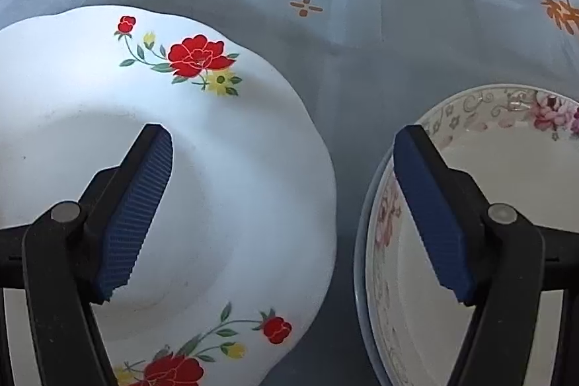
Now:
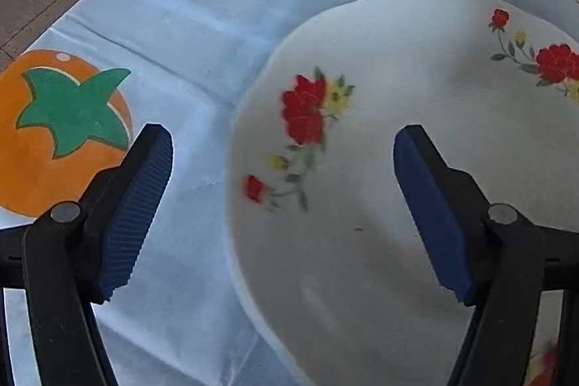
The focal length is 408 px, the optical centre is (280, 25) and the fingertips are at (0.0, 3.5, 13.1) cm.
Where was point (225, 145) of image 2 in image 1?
out of view
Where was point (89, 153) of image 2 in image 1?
out of view
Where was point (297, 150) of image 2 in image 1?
out of view
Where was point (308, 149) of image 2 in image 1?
out of view
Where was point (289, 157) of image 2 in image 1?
out of view
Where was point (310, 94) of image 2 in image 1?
out of view
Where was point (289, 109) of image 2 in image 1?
out of view
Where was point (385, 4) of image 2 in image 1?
[14, 34]
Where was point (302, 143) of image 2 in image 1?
out of view
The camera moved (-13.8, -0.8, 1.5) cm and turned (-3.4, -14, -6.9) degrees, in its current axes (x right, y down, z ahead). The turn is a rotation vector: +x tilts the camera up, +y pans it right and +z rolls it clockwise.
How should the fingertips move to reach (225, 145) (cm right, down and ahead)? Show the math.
Same point in image 1: out of view, so can't triangulate
Depth ≈ 14.7 cm
Right of the camera ≈ -2.1 cm
Down from the camera ≈ 4.5 cm
From the fingertips = (right, down, depth) − fingertips = (-2.1, 4.5, 14.7) − (0.0, 3.5, 13.1) = (-2.1, 1.0, 1.6) cm
Would closing now pinch that exact spot? maybe
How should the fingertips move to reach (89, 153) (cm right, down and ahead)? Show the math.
Same point in image 1: out of view, so can't triangulate
Depth ≈ 13.8 cm
Right of the camera ≈ -7.3 cm
Down from the camera ≈ 4.9 cm
From the fingertips = (right, down, depth) − fingertips = (-7.3, 4.9, 13.8) − (0.0, 3.5, 13.1) = (-7.3, 1.4, 0.7) cm
Would closing now pinch that exact spot? no
